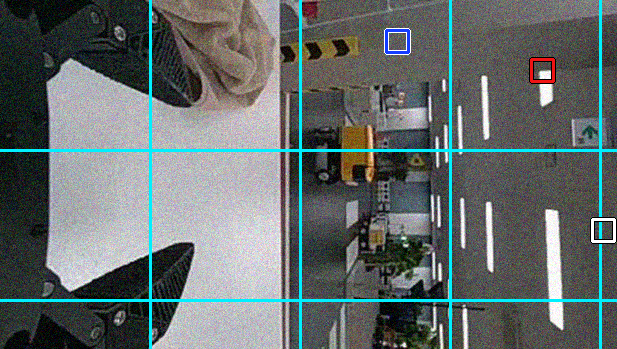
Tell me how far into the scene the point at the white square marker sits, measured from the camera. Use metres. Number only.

2.60

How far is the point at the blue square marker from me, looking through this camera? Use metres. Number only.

2.01

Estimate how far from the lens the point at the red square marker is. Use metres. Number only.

2.43

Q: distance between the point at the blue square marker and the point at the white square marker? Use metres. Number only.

2.36

